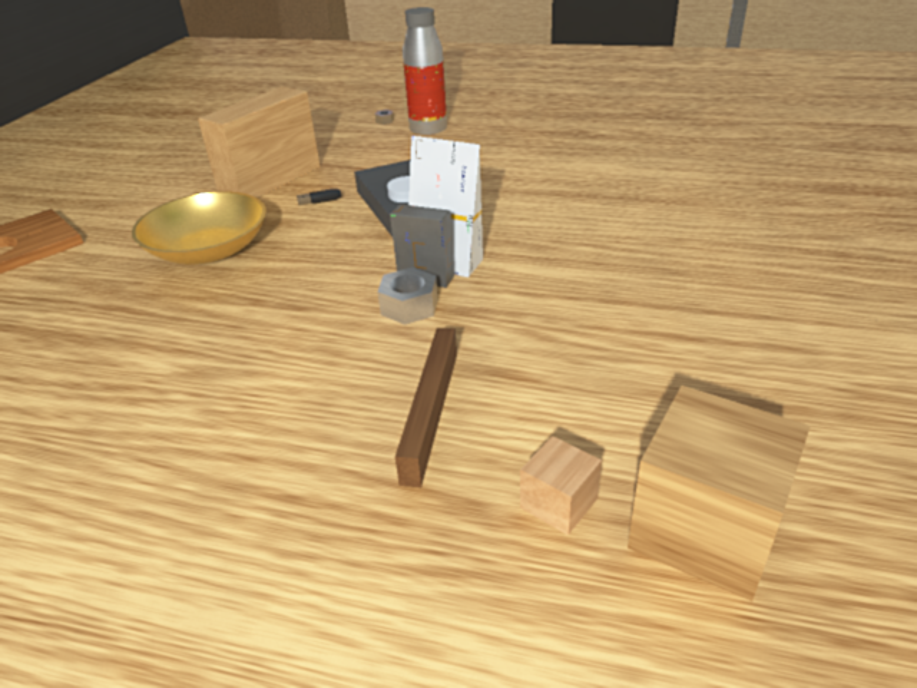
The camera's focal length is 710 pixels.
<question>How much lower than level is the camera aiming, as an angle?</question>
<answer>37°.</answer>
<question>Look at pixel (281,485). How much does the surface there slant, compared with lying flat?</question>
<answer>0°.</answer>
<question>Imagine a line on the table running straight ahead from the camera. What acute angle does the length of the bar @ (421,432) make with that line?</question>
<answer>12°.</answer>
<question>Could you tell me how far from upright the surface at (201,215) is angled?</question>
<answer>46°.</answer>
